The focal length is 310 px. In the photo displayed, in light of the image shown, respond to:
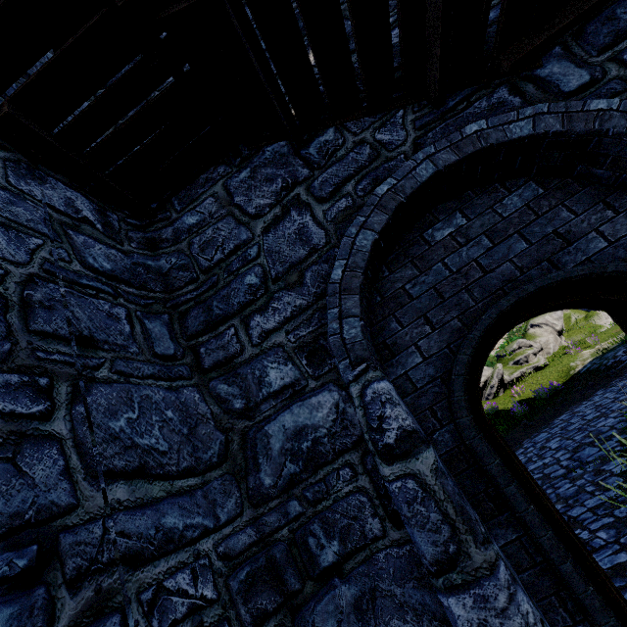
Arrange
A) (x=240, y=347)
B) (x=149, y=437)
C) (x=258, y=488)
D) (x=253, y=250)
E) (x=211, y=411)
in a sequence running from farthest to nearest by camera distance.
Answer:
(x=253, y=250) > (x=240, y=347) > (x=211, y=411) > (x=258, y=488) > (x=149, y=437)

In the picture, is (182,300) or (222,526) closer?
(222,526)

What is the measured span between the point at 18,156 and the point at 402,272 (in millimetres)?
3776

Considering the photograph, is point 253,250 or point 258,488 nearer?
point 258,488

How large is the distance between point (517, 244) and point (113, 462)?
3.74 meters

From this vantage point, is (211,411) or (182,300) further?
(182,300)

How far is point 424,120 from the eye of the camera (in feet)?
10.4

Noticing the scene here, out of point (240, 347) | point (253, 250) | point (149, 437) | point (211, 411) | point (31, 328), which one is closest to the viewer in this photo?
point (31, 328)

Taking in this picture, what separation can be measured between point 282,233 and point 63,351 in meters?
2.15

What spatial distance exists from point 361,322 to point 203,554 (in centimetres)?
201

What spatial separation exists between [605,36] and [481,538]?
168 inches

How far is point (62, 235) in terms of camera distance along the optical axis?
107 inches

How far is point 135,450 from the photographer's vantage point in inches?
82.5

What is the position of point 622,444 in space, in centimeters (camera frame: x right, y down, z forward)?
(619, 262, 628)

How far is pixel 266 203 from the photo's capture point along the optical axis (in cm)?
354

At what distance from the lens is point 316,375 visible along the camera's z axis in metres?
2.82

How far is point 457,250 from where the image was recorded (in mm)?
3209

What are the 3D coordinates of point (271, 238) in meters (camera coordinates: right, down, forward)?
(-0.45, -0.81, 3.38)

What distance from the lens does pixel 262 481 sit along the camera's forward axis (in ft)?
8.73

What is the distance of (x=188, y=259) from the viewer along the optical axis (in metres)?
3.69

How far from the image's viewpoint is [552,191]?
3.06 metres

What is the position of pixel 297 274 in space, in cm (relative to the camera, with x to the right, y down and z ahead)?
(-16, -39, 316)

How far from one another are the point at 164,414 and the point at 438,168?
126 inches
